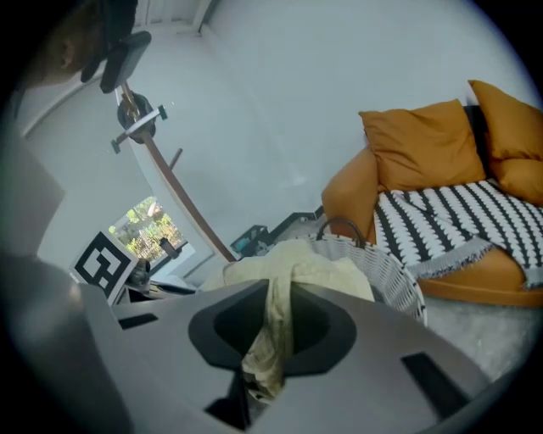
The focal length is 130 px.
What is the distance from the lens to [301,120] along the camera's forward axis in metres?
0.79

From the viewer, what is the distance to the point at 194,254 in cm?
80.7

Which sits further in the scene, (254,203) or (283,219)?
(283,219)

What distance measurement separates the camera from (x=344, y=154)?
743 mm

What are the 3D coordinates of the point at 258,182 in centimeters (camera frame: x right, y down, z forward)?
(-13.2, -28.9, 107.1)

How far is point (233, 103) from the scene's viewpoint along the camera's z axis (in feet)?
2.86

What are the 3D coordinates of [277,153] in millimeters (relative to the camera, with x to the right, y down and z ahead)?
(36, -559, 1077)

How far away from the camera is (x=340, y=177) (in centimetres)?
31.6

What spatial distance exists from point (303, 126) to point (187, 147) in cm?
84.7

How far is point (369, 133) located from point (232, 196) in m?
0.92

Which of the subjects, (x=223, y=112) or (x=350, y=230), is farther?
(x=223, y=112)

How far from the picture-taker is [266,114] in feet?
3.01

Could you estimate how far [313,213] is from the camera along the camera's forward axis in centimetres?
112.4

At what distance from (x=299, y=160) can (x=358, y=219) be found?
848 mm

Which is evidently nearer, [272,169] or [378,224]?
[378,224]

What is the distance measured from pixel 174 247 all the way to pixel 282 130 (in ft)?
4.40

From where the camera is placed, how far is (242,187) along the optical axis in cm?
99.9

